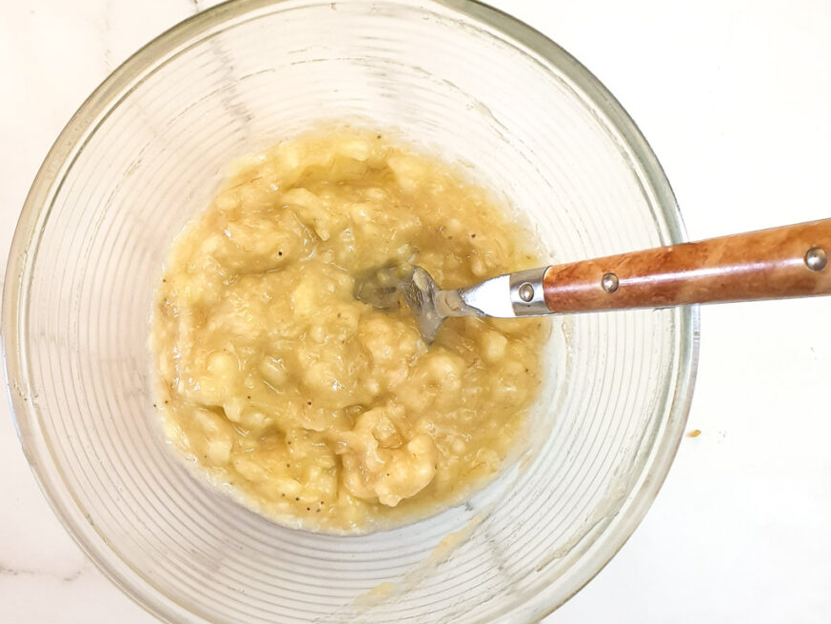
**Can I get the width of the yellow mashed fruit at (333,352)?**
12.4 cm or so.

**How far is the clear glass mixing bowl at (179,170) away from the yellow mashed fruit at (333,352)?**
Just about 8.0 cm.

